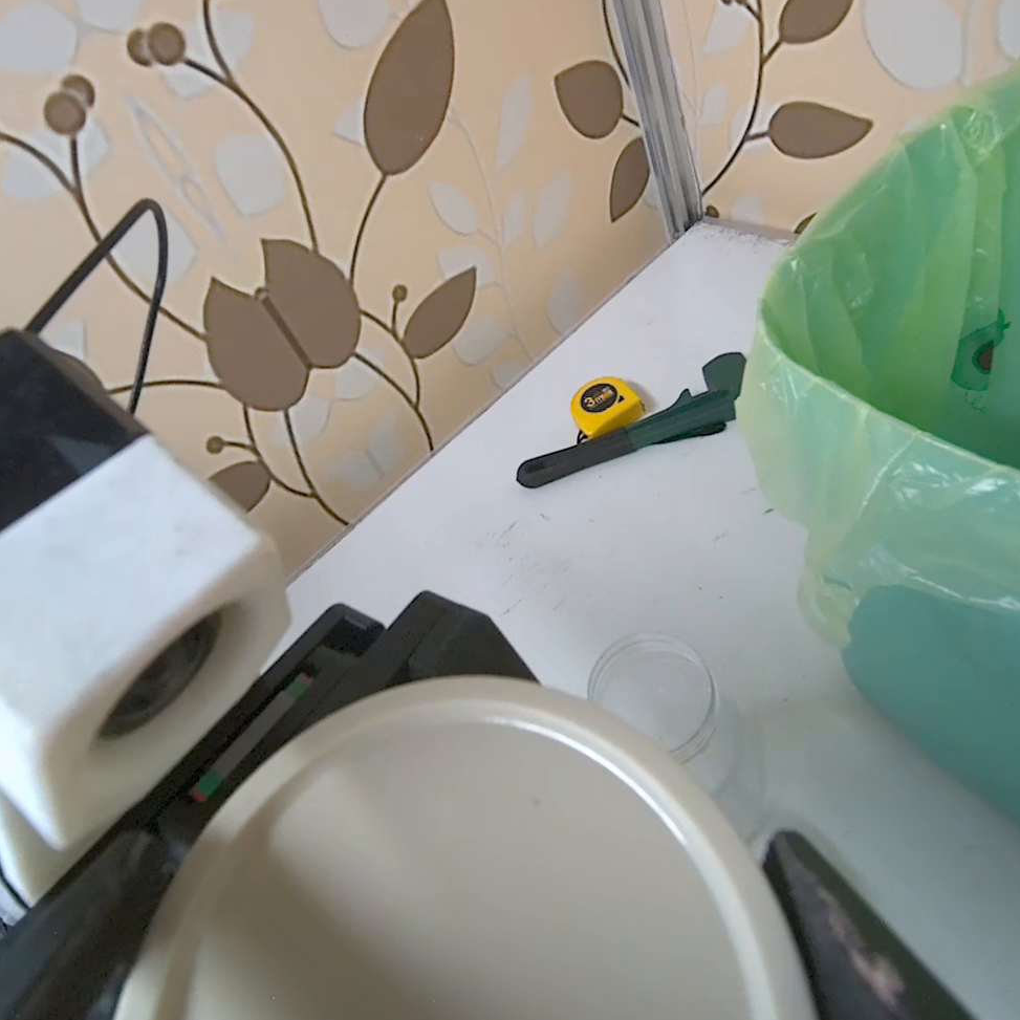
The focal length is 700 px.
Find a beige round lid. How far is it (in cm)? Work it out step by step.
Pixel: (467, 920)
Opposite edges: (166, 898), (773, 898)
Size in the image = 773 - 166 = 607 px
Physical size: about 7.2 cm
Depth = focal length * physical size / size in the image = 700 * 7.2 / 607 = 8.3 cm
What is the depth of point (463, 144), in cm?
70.9
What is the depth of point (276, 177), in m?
0.633
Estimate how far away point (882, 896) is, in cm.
35.7
